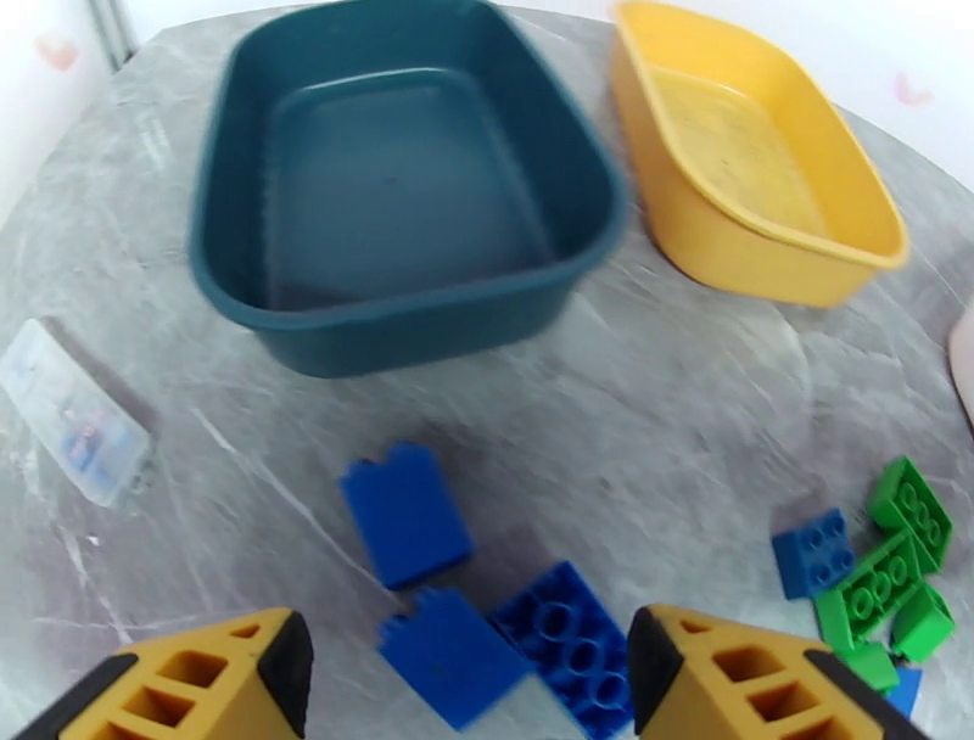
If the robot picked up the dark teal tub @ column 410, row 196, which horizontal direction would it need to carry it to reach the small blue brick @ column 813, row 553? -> Right.
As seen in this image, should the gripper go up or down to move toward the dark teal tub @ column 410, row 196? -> Up.
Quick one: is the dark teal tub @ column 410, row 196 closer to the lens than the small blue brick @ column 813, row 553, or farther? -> Farther.
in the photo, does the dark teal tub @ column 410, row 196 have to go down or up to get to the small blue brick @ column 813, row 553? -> Down.
